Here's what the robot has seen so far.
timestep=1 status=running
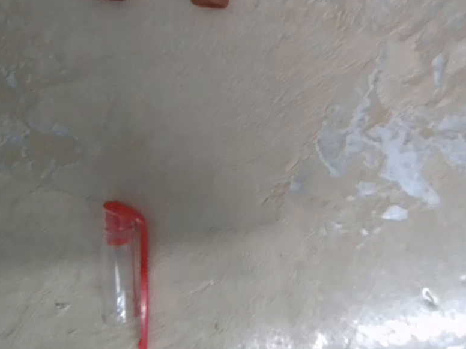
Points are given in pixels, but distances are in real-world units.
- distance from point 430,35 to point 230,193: 80 mm
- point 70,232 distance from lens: 143 mm
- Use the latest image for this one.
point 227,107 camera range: 129 mm
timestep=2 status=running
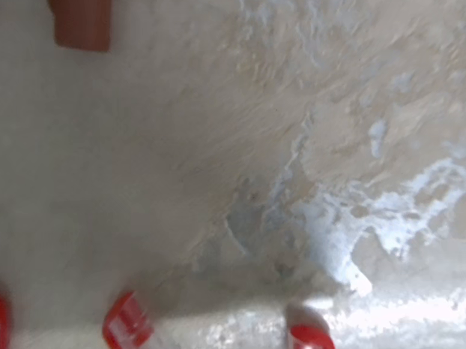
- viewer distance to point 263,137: 103 mm
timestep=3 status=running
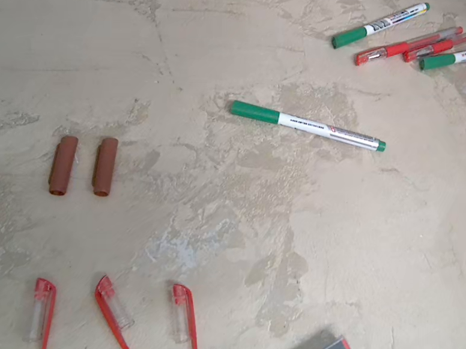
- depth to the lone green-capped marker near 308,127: 352 mm
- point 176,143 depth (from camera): 345 mm
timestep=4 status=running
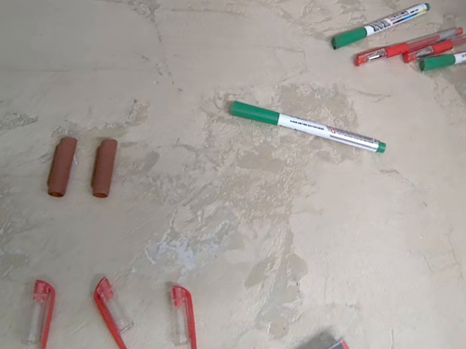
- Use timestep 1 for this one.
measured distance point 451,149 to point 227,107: 74 mm
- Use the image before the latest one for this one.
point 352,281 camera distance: 304 mm
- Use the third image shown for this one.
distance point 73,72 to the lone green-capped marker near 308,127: 205 mm
